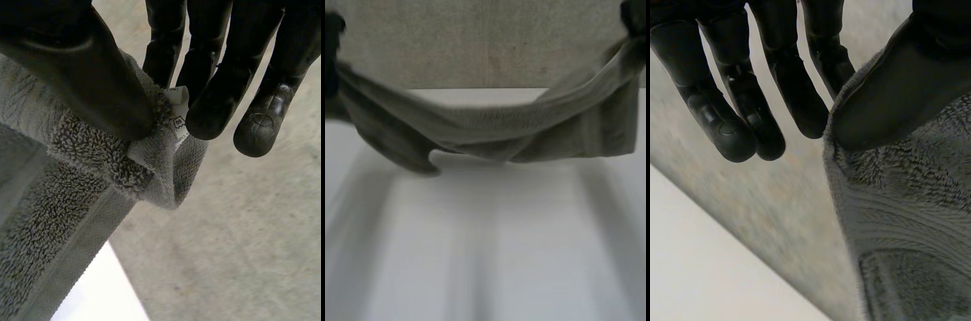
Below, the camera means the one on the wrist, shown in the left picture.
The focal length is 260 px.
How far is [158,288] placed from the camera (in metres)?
0.688

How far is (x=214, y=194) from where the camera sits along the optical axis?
659 mm

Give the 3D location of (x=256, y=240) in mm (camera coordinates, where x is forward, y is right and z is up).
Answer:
(620, 229, -191)

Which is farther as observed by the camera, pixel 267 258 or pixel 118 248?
pixel 118 248

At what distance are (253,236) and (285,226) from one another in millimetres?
78

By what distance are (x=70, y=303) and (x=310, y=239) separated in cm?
52.7

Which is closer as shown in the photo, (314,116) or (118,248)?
(314,116)

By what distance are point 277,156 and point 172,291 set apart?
1.406ft

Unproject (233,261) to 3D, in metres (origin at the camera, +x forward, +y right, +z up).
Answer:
(0.633, 0.178, -0.244)

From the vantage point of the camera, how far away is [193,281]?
0.660 metres

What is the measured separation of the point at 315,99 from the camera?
60.3 cm

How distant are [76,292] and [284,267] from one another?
460 millimetres

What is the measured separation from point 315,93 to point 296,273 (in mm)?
421

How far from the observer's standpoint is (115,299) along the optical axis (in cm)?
62.0

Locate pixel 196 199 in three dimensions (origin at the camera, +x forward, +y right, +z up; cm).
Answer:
(67.3, 9.2, -9.8)

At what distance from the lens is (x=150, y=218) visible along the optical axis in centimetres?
70.9

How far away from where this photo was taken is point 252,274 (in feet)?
2.024

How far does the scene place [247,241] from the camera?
2.053ft

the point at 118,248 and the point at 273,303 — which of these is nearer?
the point at 273,303

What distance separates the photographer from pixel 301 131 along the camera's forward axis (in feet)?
1.990

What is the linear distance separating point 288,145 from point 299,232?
0.205m
